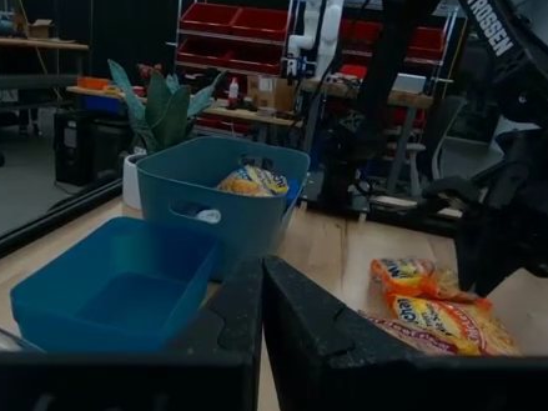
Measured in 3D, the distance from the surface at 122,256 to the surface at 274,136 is 2518 mm.
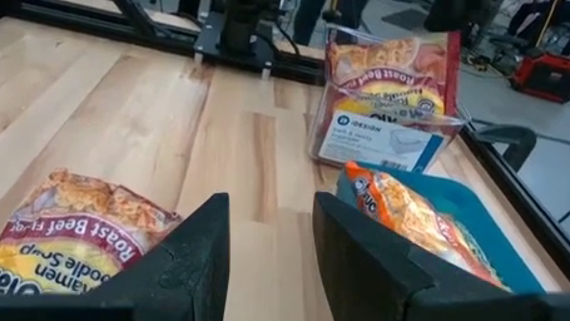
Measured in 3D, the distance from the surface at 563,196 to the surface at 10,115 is 2646 mm.
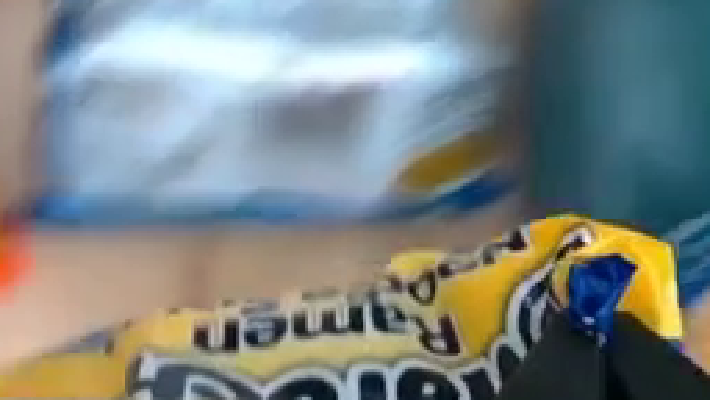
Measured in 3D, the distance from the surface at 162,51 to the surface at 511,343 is 146 mm.
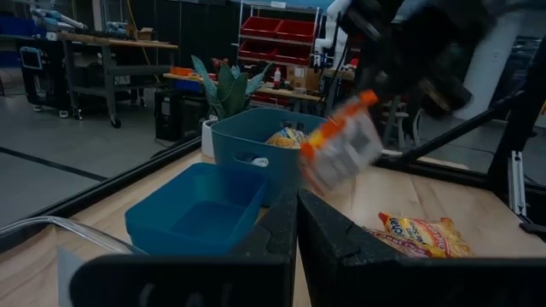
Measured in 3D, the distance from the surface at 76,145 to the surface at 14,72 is 2699 mm.
